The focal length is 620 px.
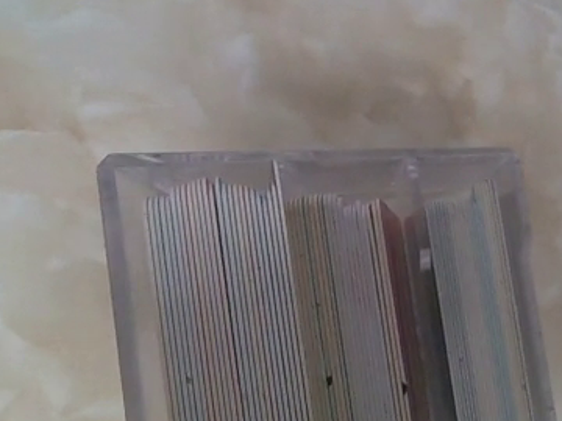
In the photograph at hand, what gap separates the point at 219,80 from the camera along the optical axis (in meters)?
0.187

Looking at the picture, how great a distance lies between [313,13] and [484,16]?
6.3 cm

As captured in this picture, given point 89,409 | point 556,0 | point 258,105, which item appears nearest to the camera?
point 89,409

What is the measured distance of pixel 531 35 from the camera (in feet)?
0.703

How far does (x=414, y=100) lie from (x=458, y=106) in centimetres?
1.6

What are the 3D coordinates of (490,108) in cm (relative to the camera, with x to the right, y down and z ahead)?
(7.2, -3.5, 20.6)

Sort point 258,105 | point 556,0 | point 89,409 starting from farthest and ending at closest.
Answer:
point 556,0
point 258,105
point 89,409

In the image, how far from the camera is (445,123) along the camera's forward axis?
20.1 centimetres

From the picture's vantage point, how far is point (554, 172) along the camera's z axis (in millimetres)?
207

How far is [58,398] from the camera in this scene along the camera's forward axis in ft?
0.536

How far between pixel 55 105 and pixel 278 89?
0.063 metres

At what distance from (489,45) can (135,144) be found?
0.124m

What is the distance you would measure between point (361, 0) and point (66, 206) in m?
0.112

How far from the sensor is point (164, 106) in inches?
7.17

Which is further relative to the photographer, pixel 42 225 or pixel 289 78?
pixel 289 78

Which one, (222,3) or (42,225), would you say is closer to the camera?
(42,225)

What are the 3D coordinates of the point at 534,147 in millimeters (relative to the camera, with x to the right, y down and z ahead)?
(88, -22, 207)

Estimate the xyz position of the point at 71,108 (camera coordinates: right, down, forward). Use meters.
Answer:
(-0.057, -0.028, 0.177)

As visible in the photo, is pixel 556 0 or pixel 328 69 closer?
pixel 328 69

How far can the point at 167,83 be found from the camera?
0.183 metres

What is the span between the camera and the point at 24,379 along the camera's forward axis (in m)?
0.163

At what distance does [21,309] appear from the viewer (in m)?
0.165

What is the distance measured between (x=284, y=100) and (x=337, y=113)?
0.017 m
